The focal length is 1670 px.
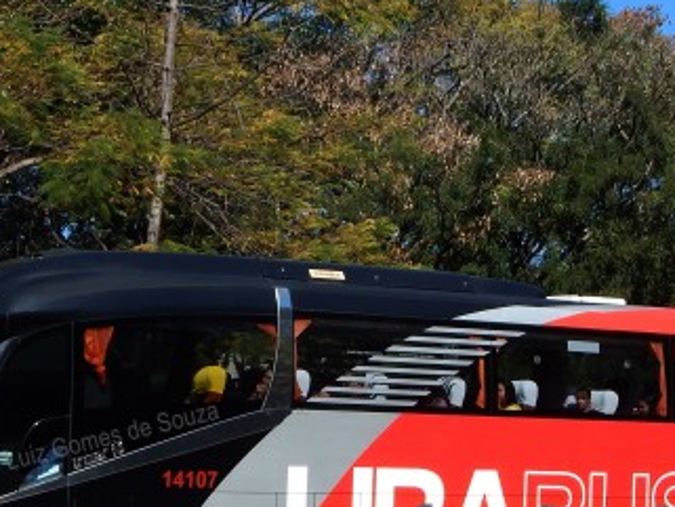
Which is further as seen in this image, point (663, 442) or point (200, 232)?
point (200, 232)

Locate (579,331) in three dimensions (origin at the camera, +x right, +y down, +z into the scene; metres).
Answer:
(2.45, 0.79, 16.86)

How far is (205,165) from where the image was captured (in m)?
23.6

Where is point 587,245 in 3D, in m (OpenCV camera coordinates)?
(4.75, -0.16, 31.66)

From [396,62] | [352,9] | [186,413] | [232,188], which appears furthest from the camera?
[396,62]

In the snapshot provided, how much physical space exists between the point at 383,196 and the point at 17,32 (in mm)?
11004

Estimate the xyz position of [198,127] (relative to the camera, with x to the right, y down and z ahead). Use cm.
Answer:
(-206, -187, 2511)

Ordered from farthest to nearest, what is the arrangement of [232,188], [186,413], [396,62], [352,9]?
[396,62] → [352,9] → [232,188] → [186,413]

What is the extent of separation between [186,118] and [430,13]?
18.5m

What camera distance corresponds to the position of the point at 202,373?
49.8 ft

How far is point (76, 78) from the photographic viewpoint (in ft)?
74.6

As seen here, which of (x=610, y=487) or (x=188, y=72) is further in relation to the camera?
(x=188, y=72)

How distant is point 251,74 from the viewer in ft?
94.7

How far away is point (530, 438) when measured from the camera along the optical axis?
54.3 feet

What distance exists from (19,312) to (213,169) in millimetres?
9754

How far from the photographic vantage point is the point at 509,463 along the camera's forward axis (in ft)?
54.1

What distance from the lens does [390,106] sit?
37109 millimetres

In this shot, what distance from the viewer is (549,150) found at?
32910 millimetres

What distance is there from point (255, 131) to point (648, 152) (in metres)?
10.2

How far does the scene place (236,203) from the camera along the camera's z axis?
24923 millimetres

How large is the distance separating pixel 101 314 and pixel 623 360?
5487 millimetres

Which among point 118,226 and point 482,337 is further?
point 118,226

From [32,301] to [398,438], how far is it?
3723 mm
